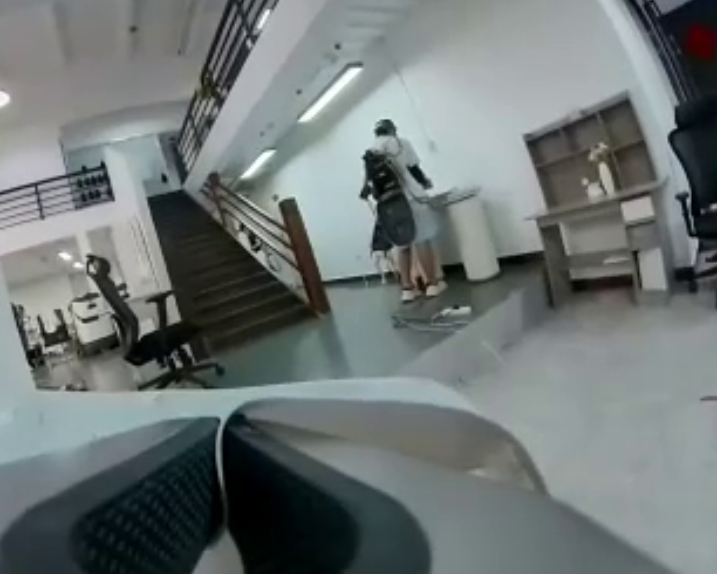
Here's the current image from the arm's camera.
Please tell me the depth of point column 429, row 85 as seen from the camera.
330 centimetres.
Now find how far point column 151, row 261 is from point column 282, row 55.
226 centimetres.
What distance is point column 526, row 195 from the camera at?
307 centimetres.
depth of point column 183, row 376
225 centimetres.
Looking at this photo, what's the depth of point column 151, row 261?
282 centimetres.
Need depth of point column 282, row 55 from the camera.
273 centimetres.
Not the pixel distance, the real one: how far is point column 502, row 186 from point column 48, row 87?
772 centimetres.
